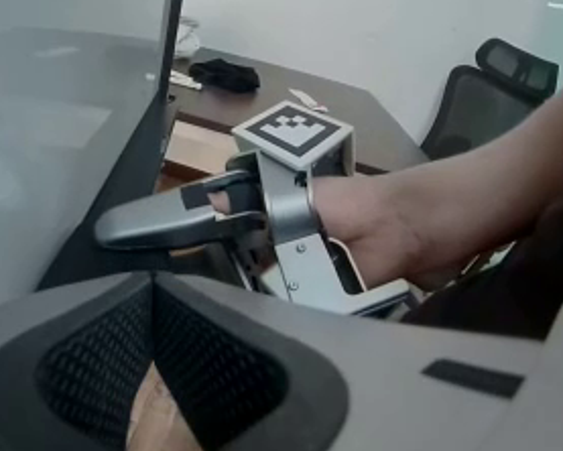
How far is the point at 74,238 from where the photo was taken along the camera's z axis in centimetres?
18.4

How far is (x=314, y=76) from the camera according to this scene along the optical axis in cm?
133.6

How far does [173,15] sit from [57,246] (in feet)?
1.42

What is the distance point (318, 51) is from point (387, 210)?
1312mm

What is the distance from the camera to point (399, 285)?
184 millimetres

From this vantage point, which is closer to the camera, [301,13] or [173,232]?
[173,232]

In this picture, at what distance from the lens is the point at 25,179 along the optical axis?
113 millimetres

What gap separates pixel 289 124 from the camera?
0.22m

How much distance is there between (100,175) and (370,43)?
55.33 inches

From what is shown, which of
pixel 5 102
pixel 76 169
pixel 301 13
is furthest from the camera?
pixel 301 13

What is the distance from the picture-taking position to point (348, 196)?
0.21m

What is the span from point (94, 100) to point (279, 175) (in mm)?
145

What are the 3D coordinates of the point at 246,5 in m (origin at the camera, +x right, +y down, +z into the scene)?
(-0.078, -0.931, 1.122)

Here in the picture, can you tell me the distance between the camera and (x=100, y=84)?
0.18 m

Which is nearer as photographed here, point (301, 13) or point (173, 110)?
point (173, 110)

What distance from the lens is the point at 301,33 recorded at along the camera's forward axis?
4.033 ft

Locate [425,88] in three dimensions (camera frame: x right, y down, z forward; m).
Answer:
(0.724, -0.587, 1.436)

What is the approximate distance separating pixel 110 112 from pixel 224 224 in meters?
0.15

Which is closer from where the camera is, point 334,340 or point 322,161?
point 334,340

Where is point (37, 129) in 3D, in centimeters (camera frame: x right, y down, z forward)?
(-11.6, -4.2, 11.1)

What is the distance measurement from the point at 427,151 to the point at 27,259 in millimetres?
1632

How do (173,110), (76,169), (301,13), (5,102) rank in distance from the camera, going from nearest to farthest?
(5,102) → (76,169) → (173,110) → (301,13)

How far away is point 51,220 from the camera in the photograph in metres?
0.16
